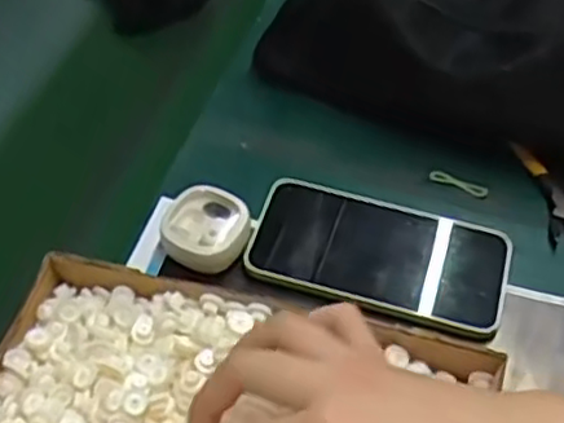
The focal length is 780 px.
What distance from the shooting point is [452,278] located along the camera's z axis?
47.6 centimetres

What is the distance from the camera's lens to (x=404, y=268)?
47.7cm

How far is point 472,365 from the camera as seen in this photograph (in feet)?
1.337

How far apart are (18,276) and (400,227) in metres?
0.423

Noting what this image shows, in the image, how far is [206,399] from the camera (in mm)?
352

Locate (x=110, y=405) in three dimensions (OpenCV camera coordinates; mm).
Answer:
(-84, 96, 388)

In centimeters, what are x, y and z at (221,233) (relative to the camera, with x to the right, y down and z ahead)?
(-3.6, 1.3, 47.2)

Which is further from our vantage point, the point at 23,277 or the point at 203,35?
the point at 23,277

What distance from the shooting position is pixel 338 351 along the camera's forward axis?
0.350m

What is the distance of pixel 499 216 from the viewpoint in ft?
1.688

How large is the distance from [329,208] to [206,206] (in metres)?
0.080

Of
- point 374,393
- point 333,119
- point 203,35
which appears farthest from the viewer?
point 203,35

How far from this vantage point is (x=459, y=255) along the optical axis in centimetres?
48.7

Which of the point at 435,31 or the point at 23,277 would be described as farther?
the point at 23,277

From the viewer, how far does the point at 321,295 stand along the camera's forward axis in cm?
47.5

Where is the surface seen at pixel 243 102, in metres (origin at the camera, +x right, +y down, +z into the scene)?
(-0.028, -0.081, 0.582)

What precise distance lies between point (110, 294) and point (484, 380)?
208 millimetres

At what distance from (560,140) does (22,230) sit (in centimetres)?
49.2

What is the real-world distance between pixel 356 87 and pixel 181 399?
0.895ft

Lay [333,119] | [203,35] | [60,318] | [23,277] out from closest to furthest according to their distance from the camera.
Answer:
[60,318] → [333,119] → [203,35] → [23,277]

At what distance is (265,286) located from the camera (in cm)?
48.3

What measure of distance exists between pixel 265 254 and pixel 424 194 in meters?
0.125

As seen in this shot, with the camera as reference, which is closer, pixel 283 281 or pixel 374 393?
pixel 374 393
